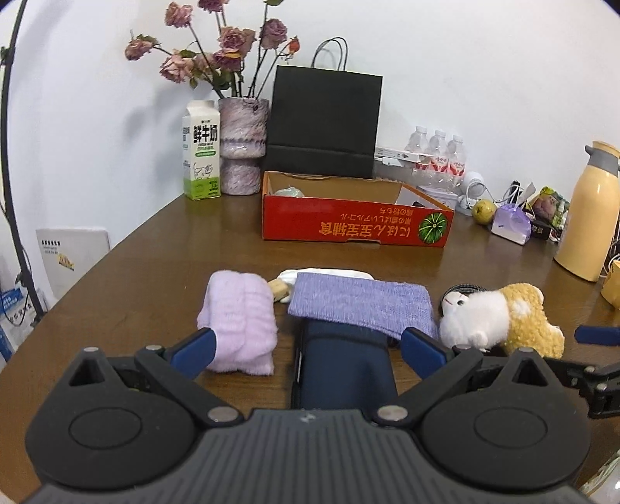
What is the depth value of the black paper bag at column 326, row 124?
62 cm
For my depth test, please say which of the open red cardboard box at column 357, row 225 and the brown desk at column 155, row 248 is the farther object.
the open red cardboard box
Which is the far one, the dark navy pouch at column 343, row 372 or the purple knitted cloth at column 362, row 304?
the purple knitted cloth
